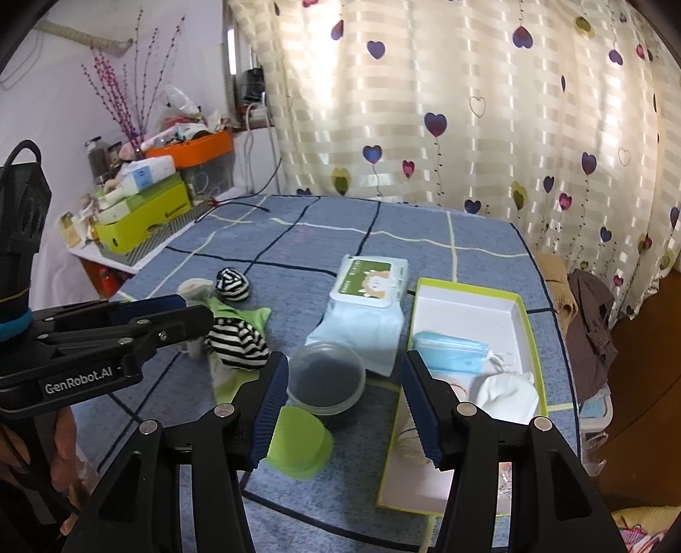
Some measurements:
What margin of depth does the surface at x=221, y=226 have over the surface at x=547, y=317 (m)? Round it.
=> around 0.28 m
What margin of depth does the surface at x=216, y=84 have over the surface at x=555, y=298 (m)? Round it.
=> around 0.22 m
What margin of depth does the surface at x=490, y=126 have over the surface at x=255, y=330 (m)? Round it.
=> around 0.22 m
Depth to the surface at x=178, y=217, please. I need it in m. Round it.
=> around 0.61 m
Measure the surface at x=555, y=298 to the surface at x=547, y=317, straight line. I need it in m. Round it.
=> around 0.21 m
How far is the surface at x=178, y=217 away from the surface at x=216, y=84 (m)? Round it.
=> around 0.49 m
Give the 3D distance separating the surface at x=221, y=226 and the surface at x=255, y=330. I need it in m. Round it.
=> around 0.40 m
